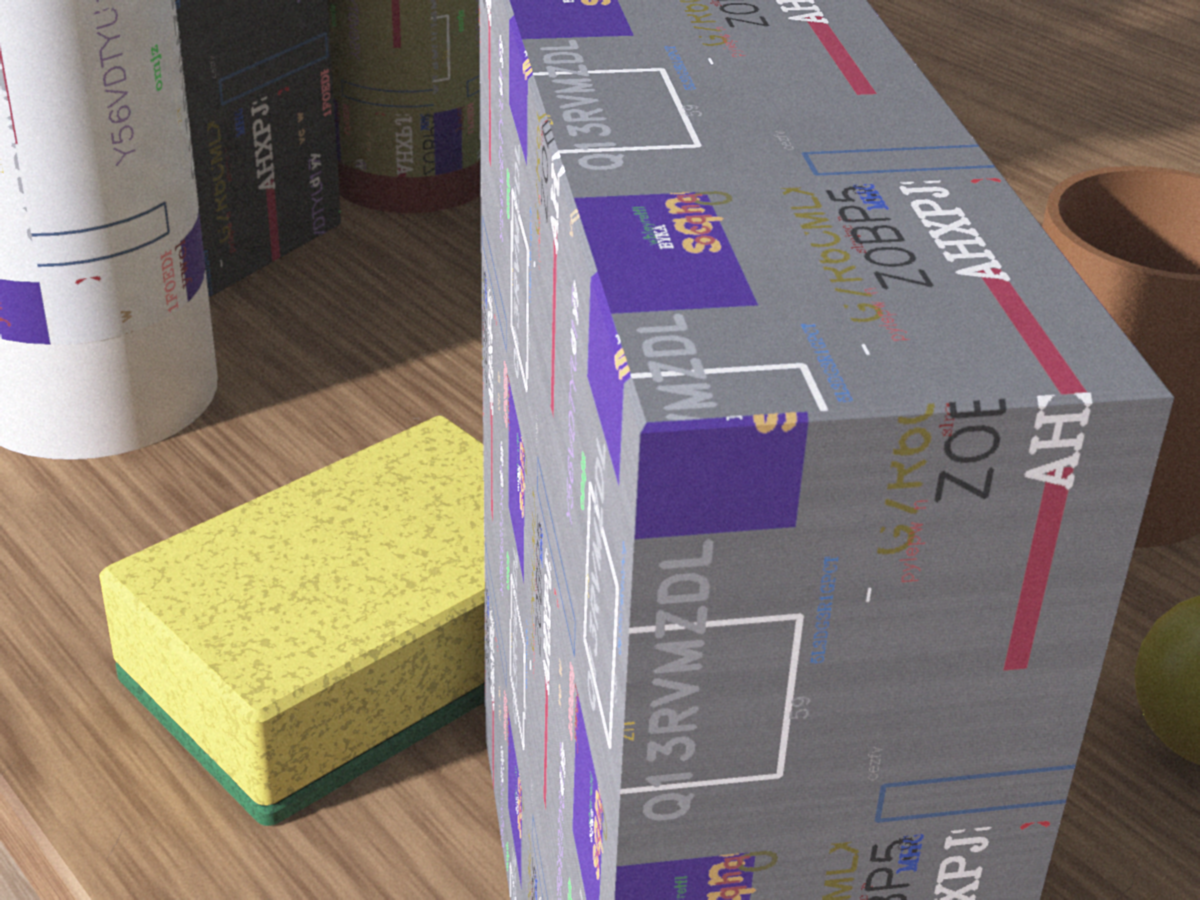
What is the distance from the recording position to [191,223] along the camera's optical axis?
508 mm

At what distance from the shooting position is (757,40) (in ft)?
0.877

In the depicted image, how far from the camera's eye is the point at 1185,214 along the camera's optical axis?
0.503 meters

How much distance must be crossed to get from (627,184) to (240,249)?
39.5 cm

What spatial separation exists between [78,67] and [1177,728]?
321 millimetres

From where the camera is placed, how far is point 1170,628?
0.415 m

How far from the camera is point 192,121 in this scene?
1.829 feet

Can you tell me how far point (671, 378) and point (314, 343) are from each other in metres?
0.399

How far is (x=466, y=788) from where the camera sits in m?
0.414

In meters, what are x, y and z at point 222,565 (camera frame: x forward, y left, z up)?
(0.422, 0.092, -0.028)

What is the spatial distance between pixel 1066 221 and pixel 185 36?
0.274 m

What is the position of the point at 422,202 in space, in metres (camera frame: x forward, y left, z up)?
(0.648, 0.066, 0.092)

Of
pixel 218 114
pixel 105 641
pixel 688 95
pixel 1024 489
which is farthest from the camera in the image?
pixel 218 114

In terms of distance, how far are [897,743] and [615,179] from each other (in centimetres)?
8.1

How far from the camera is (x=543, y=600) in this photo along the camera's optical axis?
0.921ft

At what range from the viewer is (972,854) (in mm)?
230

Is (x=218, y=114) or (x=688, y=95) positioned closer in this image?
(x=688, y=95)

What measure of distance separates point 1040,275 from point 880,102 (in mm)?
51

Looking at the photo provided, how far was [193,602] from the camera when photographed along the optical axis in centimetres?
41.1

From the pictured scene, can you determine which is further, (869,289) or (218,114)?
(218,114)

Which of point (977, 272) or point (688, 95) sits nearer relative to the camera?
point (977, 272)

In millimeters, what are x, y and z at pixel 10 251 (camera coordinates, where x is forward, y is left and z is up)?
(476, 162, 54)

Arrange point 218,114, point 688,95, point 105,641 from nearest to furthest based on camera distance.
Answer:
1. point 688,95
2. point 105,641
3. point 218,114
